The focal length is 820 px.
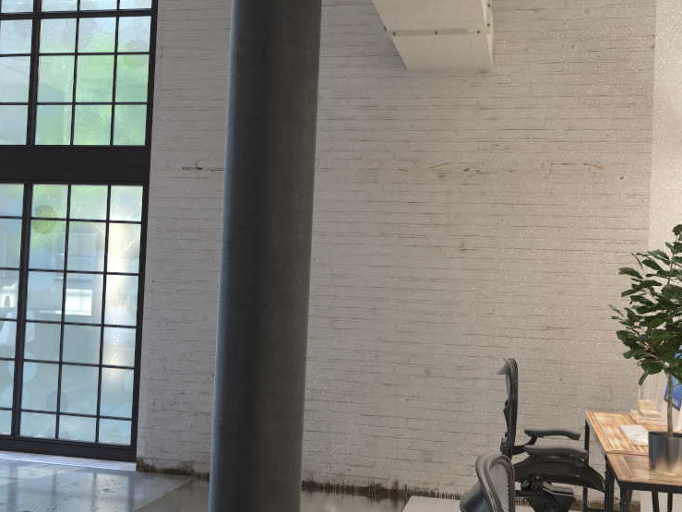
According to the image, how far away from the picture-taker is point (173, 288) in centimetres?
617

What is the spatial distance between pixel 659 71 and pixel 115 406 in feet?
15.6

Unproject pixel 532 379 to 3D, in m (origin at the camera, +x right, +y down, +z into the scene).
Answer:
(1.31, 0.85, 5.56)

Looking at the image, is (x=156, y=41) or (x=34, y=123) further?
(x=34, y=123)

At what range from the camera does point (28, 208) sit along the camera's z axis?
681cm

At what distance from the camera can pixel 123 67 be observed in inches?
264

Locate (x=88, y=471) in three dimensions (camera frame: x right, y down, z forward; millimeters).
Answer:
(-1873, 1601, 6074)

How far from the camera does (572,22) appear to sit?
5614 mm

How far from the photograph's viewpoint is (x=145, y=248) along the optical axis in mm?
6521

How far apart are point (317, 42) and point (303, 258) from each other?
4.14 ft

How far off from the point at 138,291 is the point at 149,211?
27.1 inches

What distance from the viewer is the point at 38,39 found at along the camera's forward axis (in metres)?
6.88

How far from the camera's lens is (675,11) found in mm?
5469

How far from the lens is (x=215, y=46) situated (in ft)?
20.3

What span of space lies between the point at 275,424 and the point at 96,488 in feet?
5.94

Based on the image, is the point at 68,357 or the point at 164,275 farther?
the point at 68,357

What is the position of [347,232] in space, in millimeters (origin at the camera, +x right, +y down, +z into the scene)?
(47, -172, 5895)

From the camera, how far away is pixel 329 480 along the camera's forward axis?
19.2ft

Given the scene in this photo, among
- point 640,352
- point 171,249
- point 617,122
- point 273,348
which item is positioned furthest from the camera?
point 171,249

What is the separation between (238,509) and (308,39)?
267 cm

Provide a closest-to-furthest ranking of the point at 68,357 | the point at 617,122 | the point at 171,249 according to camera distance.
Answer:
the point at 617,122 < the point at 171,249 < the point at 68,357

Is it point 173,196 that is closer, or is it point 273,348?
point 273,348

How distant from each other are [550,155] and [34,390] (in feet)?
14.7
